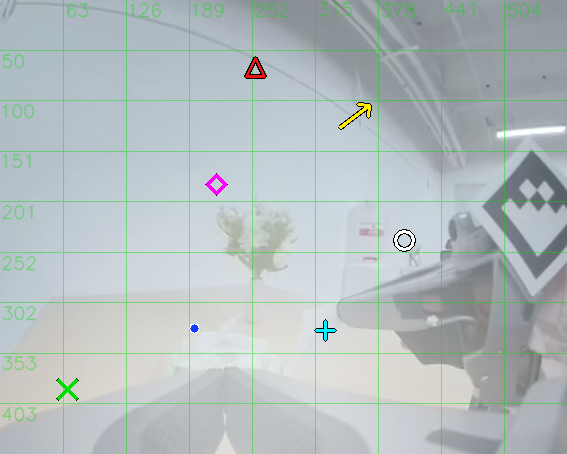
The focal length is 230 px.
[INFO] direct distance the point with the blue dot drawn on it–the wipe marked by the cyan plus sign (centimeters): 43.4
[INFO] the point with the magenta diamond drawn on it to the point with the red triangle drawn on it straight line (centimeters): 83.5
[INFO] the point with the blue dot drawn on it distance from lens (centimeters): 50.2
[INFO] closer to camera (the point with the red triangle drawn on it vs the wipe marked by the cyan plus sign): wipe marked by the cyan plus sign
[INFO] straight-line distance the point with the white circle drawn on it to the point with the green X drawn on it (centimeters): 324.8
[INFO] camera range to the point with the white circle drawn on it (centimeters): 286.5
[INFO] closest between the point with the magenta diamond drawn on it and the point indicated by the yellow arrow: point with the magenta diamond drawn on it
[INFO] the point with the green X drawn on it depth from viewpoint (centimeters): 17.9
